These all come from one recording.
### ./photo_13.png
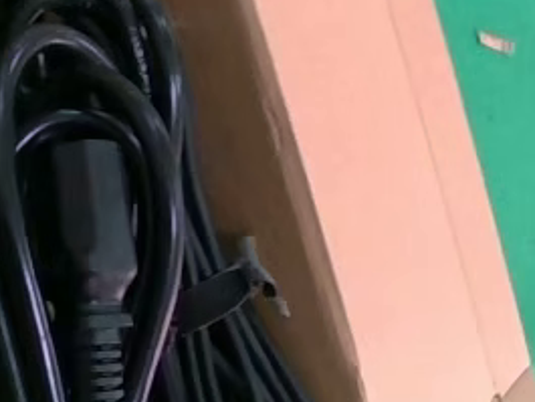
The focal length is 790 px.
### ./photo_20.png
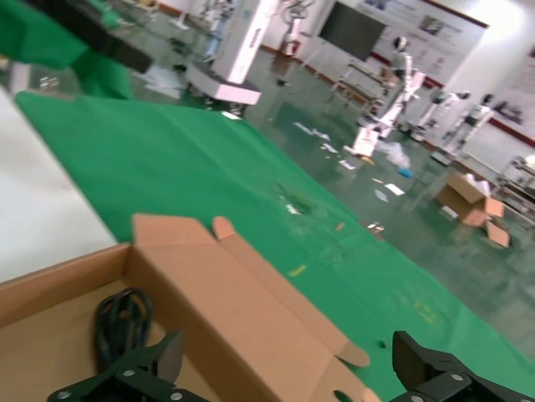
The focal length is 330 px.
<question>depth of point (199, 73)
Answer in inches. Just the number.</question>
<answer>120</answer>
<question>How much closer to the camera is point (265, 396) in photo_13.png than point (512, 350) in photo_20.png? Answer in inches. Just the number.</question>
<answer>17</answer>
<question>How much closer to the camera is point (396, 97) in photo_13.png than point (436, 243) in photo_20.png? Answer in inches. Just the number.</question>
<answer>112</answer>
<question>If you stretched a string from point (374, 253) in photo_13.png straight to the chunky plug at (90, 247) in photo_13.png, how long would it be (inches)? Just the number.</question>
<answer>6</answer>
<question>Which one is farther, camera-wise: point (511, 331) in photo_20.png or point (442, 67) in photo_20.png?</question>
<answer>point (442, 67) in photo_20.png</answer>
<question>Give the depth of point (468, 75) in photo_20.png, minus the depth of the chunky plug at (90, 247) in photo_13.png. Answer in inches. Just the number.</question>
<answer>234</answer>
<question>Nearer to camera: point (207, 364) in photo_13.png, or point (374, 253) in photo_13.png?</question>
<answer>point (207, 364) in photo_13.png</answer>
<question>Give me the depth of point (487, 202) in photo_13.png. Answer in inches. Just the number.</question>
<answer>17</answer>
